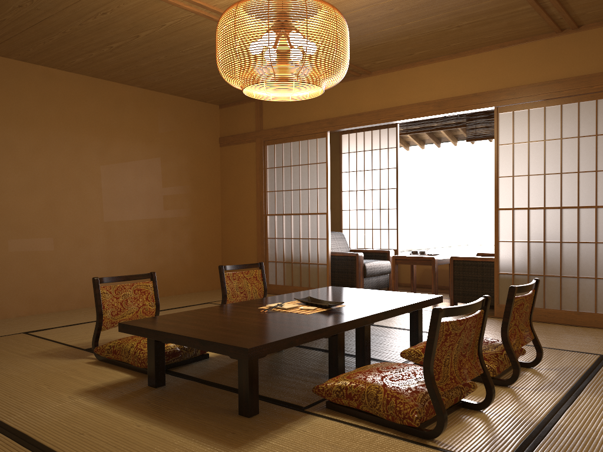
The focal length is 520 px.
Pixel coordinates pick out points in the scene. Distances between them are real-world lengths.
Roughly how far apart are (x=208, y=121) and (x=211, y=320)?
4592 mm

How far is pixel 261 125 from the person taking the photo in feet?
21.7

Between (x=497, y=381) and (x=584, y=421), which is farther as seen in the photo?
(x=497, y=381)

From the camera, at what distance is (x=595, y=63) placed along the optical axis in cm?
426

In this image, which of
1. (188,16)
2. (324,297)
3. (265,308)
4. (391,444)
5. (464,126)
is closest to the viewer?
(391,444)

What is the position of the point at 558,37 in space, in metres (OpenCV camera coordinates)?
(2.18, -1.69, 4.43)

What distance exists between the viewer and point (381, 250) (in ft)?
22.4

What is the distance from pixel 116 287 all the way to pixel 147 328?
102 cm

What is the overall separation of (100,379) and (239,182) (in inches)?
165

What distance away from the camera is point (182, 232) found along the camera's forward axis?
663 centimetres

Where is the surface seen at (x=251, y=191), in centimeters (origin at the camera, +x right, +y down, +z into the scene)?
(-64, -58, 676)

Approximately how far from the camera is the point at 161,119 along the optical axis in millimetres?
6373

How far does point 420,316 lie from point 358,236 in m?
8.72

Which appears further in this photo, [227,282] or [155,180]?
[155,180]

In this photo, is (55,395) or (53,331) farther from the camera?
(53,331)

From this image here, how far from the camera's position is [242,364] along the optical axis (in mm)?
2400

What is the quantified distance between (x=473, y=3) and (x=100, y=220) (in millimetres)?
4267

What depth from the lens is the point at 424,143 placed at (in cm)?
889

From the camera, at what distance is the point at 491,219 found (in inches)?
494

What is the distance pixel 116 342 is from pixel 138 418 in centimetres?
101

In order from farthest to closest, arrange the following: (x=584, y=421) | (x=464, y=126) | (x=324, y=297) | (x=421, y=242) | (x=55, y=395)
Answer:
(x=421, y=242) → (x=464, y=126) → (x=324, y=297) → (x=55, y=395) → (x=584, y=421)

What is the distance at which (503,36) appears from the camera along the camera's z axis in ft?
14.9

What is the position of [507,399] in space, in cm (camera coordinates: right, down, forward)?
(102, 81, 259)
